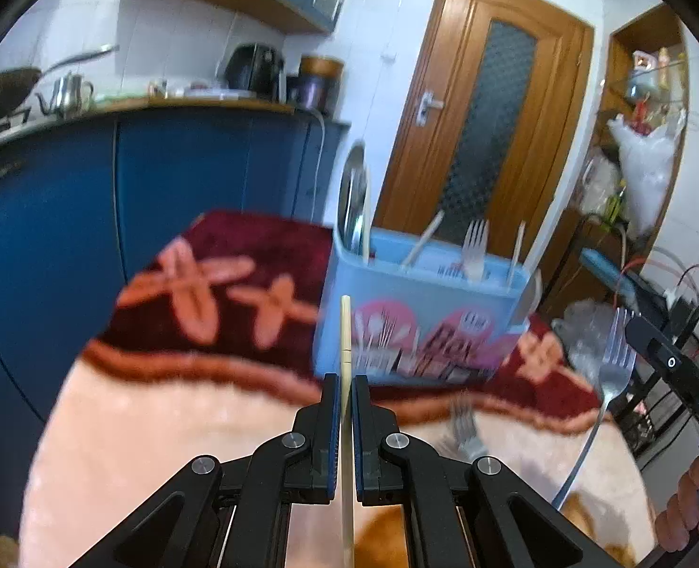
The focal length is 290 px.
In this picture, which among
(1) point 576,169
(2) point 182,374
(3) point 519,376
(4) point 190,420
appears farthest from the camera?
(1) point 576,169

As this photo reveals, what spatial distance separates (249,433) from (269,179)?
1.00 meters

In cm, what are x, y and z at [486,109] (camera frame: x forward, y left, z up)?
(111.8, -65.5, 85.5)

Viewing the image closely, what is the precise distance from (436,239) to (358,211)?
1362mm

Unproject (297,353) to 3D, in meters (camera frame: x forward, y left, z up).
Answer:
(0.243, 0.044, -0.059)

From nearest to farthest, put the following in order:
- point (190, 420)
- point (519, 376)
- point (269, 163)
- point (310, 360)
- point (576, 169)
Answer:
point (190, 420) → point (310, 360) → point (519, 376) → point (269, 163) → point (576, 169)

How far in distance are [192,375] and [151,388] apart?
0.114ft

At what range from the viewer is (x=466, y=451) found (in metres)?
0.18

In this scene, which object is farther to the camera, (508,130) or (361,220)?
(508,130)

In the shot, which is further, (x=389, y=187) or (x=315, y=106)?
(x=389, y=187)

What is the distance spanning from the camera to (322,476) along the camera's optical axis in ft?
0.21

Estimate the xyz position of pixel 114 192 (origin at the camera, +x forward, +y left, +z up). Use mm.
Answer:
(442, 484, 203)

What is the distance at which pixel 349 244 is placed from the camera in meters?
0.22

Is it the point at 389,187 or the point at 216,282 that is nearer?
the point at 216,282

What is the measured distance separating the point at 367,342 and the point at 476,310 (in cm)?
8.6

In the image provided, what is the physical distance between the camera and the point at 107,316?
52.0 centimetres

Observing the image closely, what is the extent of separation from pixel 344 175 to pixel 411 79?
4.684 feet

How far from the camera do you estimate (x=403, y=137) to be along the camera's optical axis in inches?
50.84

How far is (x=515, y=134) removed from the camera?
113.1cm

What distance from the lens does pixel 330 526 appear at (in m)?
0.12

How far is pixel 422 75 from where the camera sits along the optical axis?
1.12 meters

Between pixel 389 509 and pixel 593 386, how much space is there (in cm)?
46.2

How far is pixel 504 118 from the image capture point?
3.651ft
